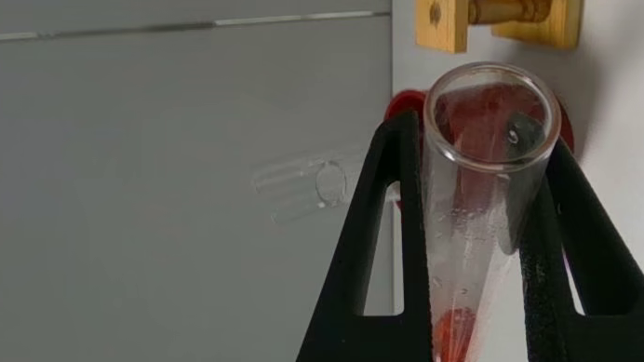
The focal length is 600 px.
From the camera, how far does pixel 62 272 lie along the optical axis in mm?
480

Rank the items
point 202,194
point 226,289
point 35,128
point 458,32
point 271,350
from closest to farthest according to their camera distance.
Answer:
point 458,32, point 35,128, point 202,194, point 226,289, point 271,350

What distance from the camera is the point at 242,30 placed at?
0.47 metres

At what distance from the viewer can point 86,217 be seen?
472mm

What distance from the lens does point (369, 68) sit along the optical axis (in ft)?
1.70

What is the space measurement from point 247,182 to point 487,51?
227 mm

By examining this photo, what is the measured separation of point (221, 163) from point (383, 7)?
0.19 m

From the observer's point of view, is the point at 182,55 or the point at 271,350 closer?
the point at 182,55

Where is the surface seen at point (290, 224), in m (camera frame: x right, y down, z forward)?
(-0.025, 0.038, 0.544)

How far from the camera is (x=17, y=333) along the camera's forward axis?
0.48 m

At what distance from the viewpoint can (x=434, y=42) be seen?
29.7cm

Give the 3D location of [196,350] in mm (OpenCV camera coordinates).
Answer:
(-105, 147, 551)

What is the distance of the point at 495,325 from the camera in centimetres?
45.4

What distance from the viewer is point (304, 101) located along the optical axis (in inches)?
19.95

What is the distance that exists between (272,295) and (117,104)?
0.22m

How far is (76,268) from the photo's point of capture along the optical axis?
19.04 inches

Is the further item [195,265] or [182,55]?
[195,265]

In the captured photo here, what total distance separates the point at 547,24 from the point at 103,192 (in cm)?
33.6

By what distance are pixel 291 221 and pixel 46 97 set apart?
0.701 ft

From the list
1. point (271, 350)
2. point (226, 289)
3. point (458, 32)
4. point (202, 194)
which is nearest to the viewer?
point (458, 32)

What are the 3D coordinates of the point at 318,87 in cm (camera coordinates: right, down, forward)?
(-0.1, -7.9, 50.8)

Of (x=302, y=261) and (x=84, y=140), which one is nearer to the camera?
(x=84, y=140)

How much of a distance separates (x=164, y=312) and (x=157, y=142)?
0.482 feet
